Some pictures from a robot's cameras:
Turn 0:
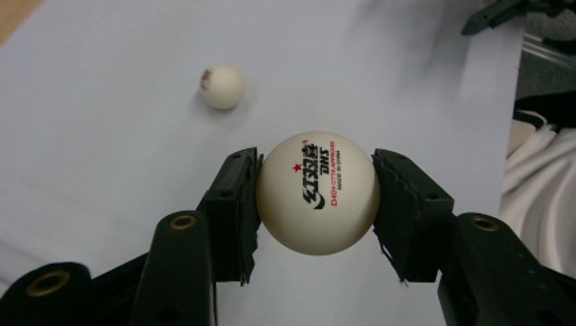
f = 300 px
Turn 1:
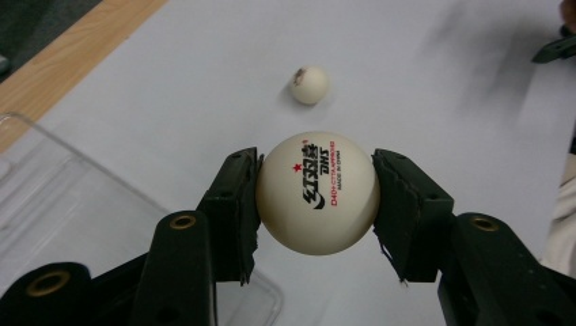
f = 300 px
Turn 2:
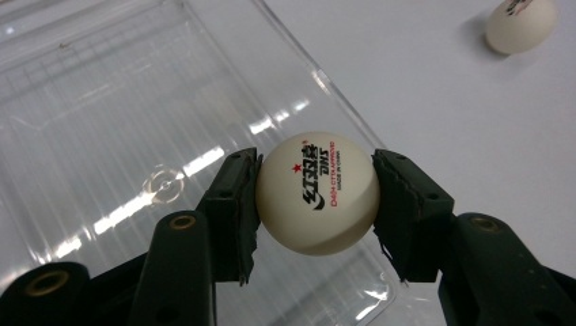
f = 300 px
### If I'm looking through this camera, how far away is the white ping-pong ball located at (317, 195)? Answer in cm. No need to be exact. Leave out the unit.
7

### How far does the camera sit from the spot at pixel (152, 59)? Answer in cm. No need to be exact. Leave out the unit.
20

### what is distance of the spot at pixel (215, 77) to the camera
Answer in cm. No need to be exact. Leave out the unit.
20

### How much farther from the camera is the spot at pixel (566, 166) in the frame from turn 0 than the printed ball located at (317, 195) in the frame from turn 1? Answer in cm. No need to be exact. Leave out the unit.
24

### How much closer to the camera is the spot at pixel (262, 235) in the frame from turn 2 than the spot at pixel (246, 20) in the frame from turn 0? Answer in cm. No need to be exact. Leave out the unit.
15

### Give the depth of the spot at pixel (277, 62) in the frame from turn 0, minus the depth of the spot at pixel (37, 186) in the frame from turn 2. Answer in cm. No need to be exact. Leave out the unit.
14

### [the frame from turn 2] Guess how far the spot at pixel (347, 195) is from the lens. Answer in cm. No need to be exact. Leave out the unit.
7

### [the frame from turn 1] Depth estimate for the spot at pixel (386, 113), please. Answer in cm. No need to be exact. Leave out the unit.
33

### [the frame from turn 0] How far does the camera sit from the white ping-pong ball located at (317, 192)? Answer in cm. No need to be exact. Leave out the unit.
7

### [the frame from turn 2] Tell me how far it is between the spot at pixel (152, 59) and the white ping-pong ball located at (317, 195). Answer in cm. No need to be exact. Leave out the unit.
18

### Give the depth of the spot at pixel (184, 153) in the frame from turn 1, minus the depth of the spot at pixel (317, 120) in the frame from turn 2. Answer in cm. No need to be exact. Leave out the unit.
10

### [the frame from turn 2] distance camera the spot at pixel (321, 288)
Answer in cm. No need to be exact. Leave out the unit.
17

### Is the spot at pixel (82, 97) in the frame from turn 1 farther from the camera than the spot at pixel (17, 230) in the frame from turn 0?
Yes.

